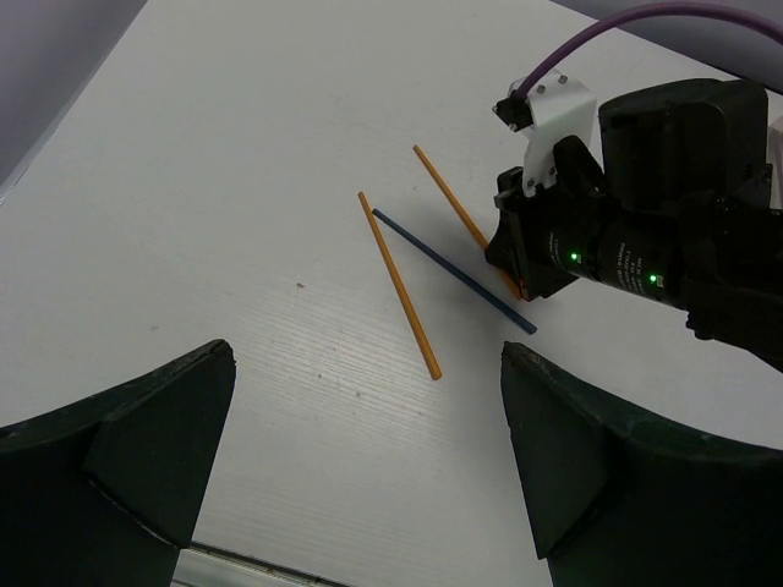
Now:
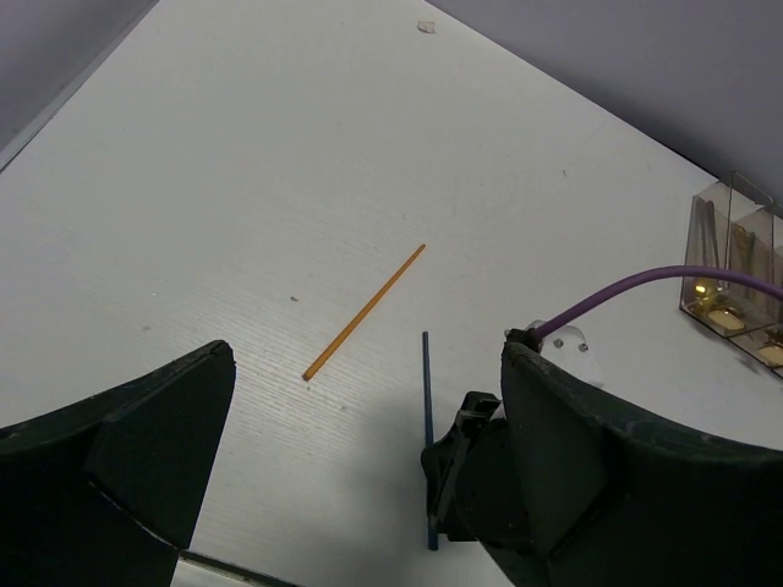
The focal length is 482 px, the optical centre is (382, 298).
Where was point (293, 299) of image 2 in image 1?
[298, 285]
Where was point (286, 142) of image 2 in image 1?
[284, 124]
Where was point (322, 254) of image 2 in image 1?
[327, 236]
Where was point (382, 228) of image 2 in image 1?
[390, 201]
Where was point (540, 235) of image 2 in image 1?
hidden
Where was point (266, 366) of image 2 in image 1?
[274, 356]
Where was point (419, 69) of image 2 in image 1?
[423, 26]
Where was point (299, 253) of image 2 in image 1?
[303, 238]
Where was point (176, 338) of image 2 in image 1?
[183, 335]
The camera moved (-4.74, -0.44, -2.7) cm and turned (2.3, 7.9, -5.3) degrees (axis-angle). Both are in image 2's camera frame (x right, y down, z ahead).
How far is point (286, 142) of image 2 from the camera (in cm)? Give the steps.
In image 1: (284, 124)
Lens distortion: small
With the camera's turn undone = (284, 124) rotated by (-2.3, -7.9, 5.3) degrees = (231, 128)
Parallax in x = 231 − 286 = -55 px
Pixels from centre = 231 − 382 = -151 px
Depth = (focal length × move right − pixels from centre × move ahead) ÷ parallax = (482 × (-4.74) − (-151) × (-2.7)) ÷ (-55) = (-2284.68 − 407.7) ÷ (-55) = -2692.38 ÷ (-55) = 49.0 cm
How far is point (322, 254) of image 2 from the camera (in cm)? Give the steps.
In image 1: (327, 236)
Lens distortion: small
With the camera's turn undone = (327, 236) rotated by (-2.3, -7.9, 5.3) degrees = (264, 246)
Parallax in x = 264 − 322 = -58 px
Pixels from centre = 264 − 382 = -118 px
Depth = (focal length × move right − pixels from centre × move ahead) ÷ parallax = (482 × (-4.74) − (-118) × (-2.7)) ÷ (-58) = (-2284.68 − 318.6) ÷ (-58) = -2603.28 ÷ (-58) = 44.9 cm
